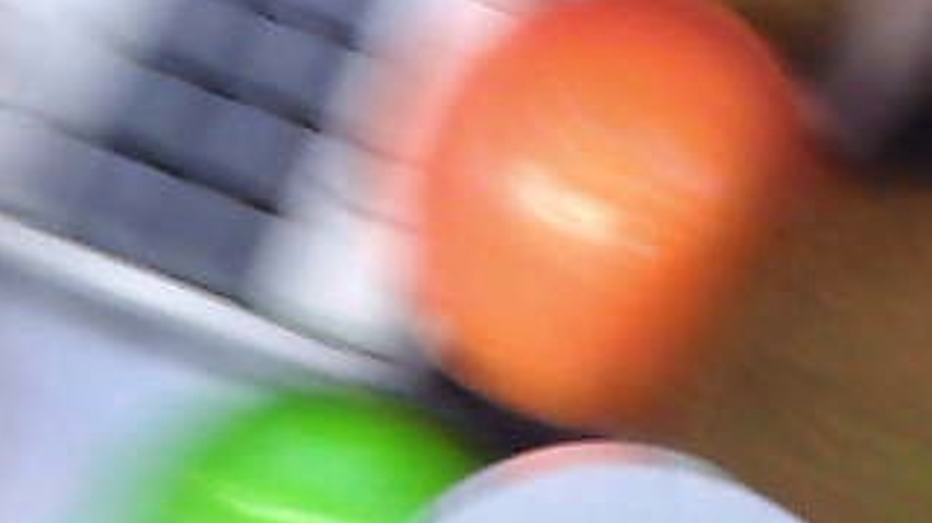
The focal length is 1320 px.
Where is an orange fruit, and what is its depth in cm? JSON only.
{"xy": [615, 153], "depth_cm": 21.1}
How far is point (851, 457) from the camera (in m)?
0.17
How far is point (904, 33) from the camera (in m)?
0.29
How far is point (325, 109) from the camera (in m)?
0.28
